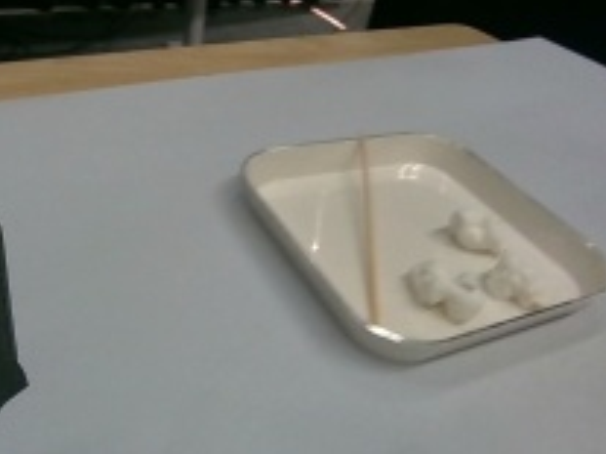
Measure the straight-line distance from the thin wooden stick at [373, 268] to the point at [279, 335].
It's about 65 mm.

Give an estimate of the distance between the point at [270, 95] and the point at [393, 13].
That's roughly 1110 mm.

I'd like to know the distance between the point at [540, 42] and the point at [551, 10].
They're about 454 mm apart.

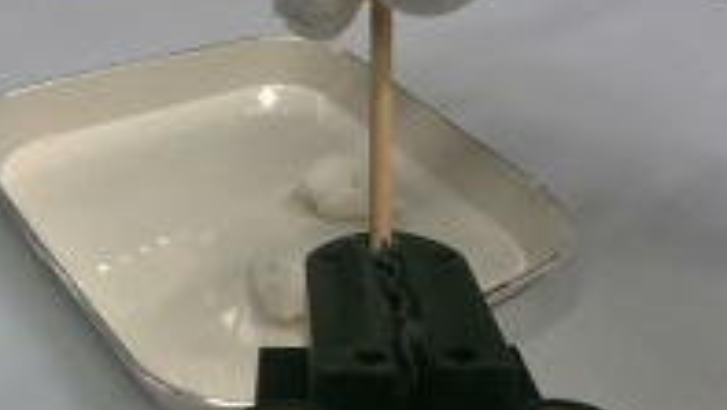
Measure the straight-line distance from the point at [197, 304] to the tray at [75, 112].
It's about 95 mm.

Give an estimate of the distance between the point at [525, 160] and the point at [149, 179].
That's roughly 144 mm.

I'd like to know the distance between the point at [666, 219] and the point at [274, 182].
They're about 144 mm apart.

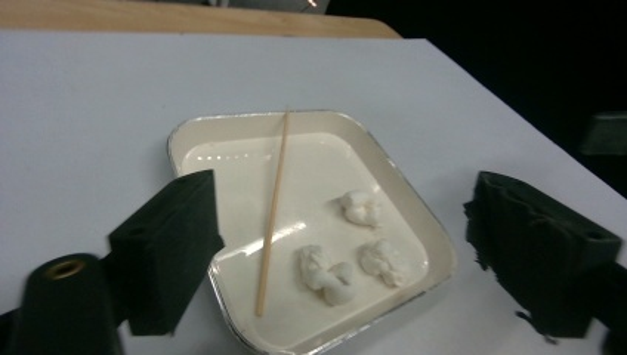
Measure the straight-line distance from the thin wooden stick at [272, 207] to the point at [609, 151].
It's about 211 mm.

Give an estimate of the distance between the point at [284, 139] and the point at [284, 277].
That's roughly 105 mm.

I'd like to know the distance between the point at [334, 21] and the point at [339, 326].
They're about 445 mm apart.

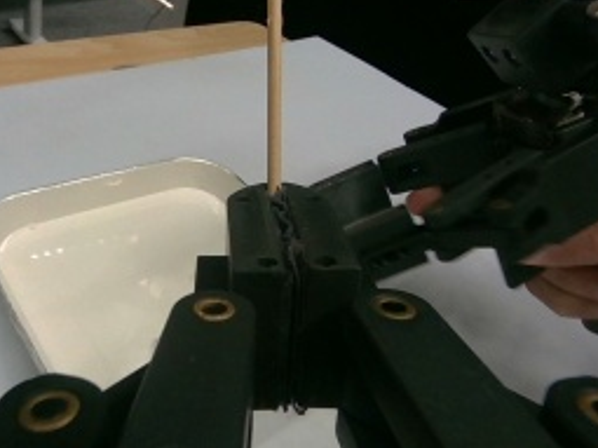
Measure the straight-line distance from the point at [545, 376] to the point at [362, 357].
It's about 262 mm.

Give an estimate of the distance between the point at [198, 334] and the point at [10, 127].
That's roughly 300 mm.

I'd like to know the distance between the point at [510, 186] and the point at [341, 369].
They're about 128 mm apart.

